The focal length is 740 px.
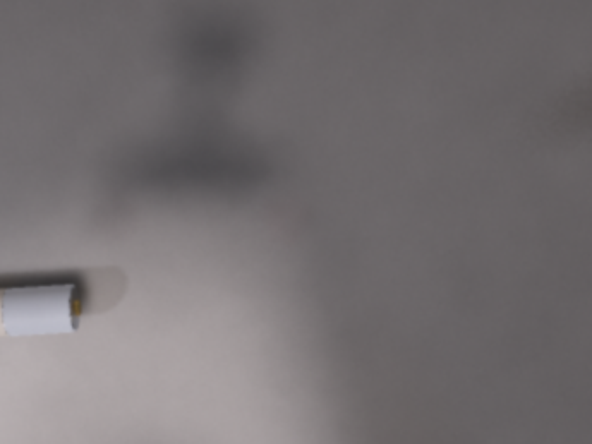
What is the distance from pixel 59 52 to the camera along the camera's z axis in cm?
20.8

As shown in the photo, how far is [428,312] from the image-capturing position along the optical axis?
238 mm

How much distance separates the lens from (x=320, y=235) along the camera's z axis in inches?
8.98

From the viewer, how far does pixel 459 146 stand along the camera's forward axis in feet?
0.743

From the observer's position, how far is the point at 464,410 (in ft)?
0.810

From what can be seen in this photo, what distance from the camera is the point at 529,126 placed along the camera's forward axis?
0.227 m

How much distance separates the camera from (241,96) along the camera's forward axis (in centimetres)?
21.6
